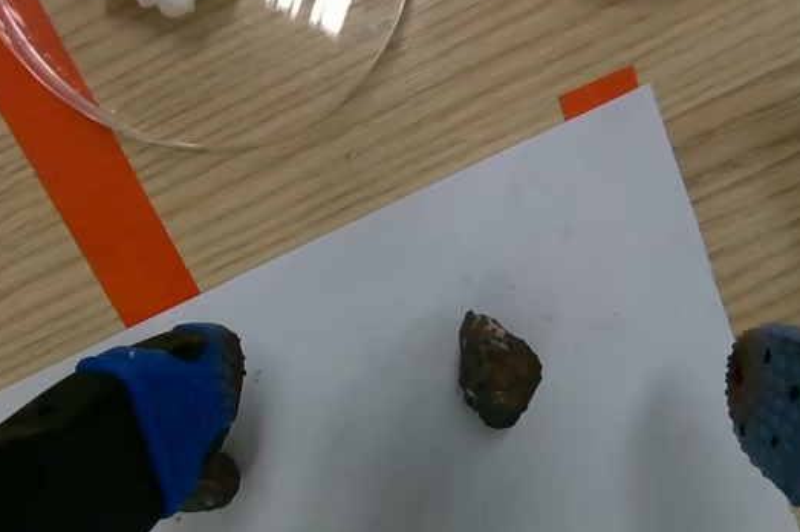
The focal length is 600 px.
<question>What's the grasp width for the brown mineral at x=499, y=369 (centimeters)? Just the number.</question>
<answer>1.9</answer>
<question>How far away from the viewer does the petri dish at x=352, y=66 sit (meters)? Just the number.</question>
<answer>0.135</answer>
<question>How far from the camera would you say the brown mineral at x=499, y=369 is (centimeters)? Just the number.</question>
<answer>13.4</answer>
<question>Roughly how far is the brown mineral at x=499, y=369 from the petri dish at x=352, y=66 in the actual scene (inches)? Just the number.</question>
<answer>3.0</answer>
